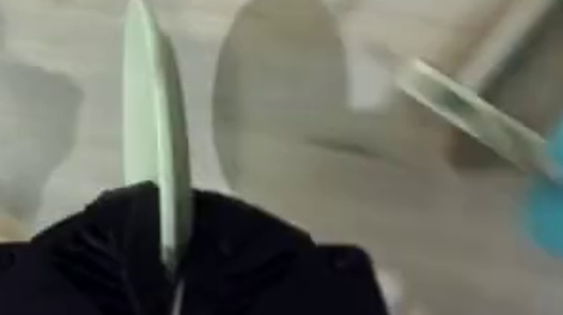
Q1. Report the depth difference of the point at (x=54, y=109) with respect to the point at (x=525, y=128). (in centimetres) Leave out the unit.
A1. 5.2

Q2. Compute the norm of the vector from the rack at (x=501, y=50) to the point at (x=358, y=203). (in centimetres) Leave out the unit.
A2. 9.6

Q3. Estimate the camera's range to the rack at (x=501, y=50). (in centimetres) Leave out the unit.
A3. 32.3

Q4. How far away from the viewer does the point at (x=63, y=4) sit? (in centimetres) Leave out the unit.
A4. 36.8

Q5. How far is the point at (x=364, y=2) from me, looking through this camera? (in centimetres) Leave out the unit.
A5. 34.0

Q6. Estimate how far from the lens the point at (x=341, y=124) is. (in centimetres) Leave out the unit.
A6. 35.0

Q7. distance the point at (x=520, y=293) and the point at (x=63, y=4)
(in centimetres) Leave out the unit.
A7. 27.2

